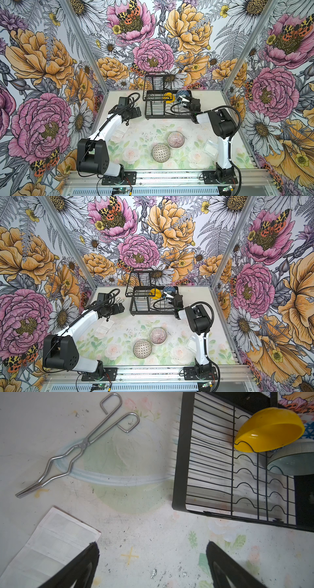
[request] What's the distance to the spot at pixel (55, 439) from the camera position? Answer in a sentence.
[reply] The estimated depth of the spot at pixel (55, 439) from the camera is 19 centimeters.
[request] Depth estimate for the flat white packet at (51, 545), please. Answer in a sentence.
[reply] The distance between the lens and the flat white packet at (51, 545) is 17 centimeters.
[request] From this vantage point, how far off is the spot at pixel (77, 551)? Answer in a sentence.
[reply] Measured from the camera, the spot at pixel (77, 551) is 18 centimeters away.
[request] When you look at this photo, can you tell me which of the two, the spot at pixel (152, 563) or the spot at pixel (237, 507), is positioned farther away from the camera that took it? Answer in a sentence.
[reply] Seen from the camera, of the spot at pixel (152, 563) and the spot at pixel (237, 507) the further one is the spot at pixel (237, 507).
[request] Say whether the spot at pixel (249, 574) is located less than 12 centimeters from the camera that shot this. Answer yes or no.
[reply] Yes.
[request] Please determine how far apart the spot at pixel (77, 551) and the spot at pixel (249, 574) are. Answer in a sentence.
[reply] The actual distance between the spot at pixel (77, 551) and the spot at pixel (249, 574) is close to 22 centimeters.
